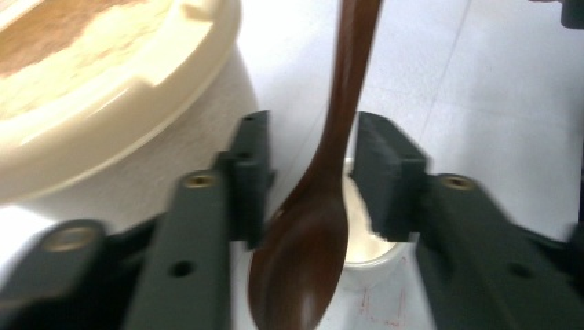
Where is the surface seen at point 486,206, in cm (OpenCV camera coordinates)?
(4.6, 1.0, 7.1)

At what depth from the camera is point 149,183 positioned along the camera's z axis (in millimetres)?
159

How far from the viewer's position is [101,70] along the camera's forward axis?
13.1 cm

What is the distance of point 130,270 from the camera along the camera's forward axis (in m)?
0.07

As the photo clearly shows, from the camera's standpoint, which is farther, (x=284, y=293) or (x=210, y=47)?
(x=210, y=47)

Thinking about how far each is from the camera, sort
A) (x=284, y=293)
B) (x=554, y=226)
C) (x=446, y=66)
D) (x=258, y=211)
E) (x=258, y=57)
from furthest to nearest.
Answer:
1. (x=258, y=57)
2. (x=446, y=66)
3. (x=554, y=226)
4. (x=284, y=293)
5. (x=258, y=211)

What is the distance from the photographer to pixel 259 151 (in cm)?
9.1

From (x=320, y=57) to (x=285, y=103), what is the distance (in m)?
0.07

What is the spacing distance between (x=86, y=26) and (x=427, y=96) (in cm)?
27.9

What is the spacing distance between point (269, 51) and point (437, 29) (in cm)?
18.5

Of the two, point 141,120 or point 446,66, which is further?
point 446,66

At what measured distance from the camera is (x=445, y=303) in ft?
0.22

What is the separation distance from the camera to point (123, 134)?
0.389 feet

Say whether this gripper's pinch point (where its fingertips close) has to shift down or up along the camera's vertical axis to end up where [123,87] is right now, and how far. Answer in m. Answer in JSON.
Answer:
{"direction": "up", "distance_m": 0.025}

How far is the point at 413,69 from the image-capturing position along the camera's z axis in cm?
29.4

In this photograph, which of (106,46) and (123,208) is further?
(123,208)

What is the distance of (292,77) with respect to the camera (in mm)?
318

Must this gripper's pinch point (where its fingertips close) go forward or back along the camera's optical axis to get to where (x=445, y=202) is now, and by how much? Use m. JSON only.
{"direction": "back", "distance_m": 0.036}

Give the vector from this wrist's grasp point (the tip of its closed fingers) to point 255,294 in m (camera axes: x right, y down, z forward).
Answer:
(-0.018, 0.052, 0.000)

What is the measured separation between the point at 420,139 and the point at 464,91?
0.07 m

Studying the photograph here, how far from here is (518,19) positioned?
305mm

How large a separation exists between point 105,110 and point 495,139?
0.870 ft

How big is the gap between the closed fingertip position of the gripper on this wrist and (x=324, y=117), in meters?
0.18

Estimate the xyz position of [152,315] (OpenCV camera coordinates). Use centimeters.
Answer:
(-2.2, 2.4, 4.7)

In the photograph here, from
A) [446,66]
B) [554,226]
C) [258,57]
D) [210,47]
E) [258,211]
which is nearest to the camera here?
[258,211]

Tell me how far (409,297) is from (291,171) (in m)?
0.13

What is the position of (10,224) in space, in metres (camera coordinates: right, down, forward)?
(-0.263, 0.056, 0.278)
